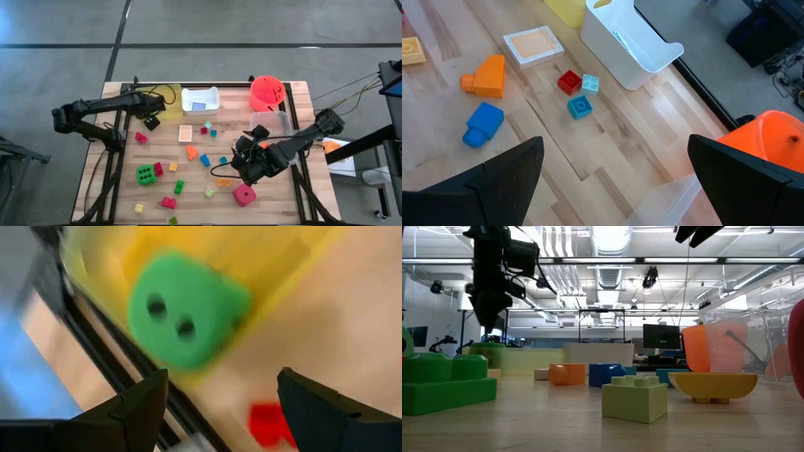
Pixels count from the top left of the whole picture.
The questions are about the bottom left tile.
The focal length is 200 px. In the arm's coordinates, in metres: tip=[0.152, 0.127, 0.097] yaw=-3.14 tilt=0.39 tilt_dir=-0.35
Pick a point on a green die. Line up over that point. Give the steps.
Green die: at (182, 314)
Where the gripper would land: (251, 337)
Error right in the picture ~ -0.045 m
Error up in the picture ~ 0.028 m
Picture right, in the arm's axes = (cos(yaw), sin(yaw)) = (cos(-3.14), sin(-3.14)) = (-1.000, -0.002)
Picture up, in the arm's axes = (-sin(yaw), cos(yaw)) = (0.002, -1.000)
Move = error right * picture right + error up * picture up = -0.045 * (-1.000, -0.002) + 0.028 * (0.002, -1.000) = (0.045, -0.028) m
Goal = tip + move = (0.152, 0.127) + (0.045, -0.028) = (0.197, 0.099) m
Length of the move = sqrt(0.045**2 + (-0.028)**2) = 0.053 m
Lined up to begin with (within 0.02 m)? 0.053 >= 0.02, so no
